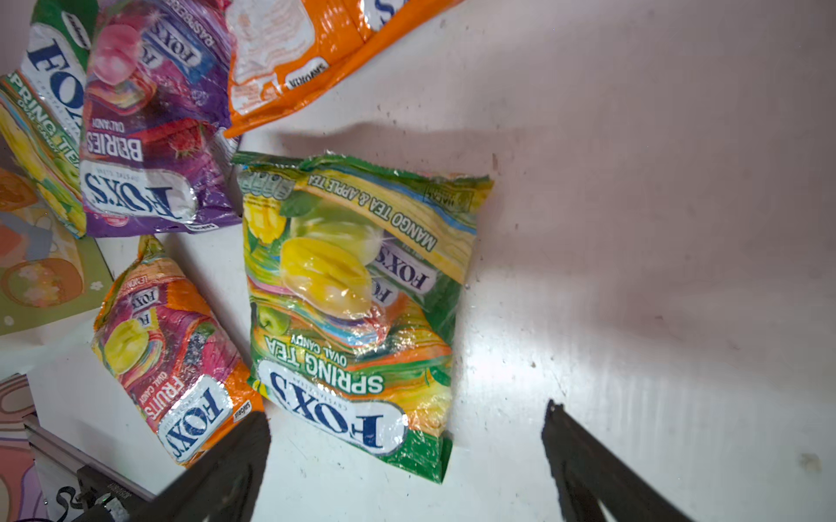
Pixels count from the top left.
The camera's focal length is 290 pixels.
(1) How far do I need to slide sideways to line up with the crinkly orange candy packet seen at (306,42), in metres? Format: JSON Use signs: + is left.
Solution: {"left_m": 0.042}
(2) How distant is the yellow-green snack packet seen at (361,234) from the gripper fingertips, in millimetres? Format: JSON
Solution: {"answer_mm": 75}
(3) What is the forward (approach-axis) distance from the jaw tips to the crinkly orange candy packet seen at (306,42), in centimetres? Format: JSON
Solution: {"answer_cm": 8.3}
